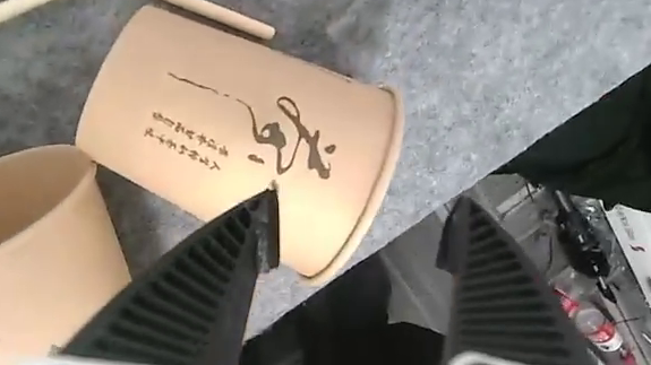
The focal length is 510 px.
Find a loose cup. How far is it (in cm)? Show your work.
Location: (238, 137)
Edge pixels: (110, 50), (380, 201)
Span in pixels = √((380 - 110)² + (201 - 50)²) = 309 px
Physical span ≈ 9.0 cm
Distance = focal length · physical span / span in pixels = 510 · 9.0 / 309 = 14.9 cm
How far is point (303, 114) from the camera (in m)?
0.147
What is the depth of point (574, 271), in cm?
113.2
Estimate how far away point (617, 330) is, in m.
1.175
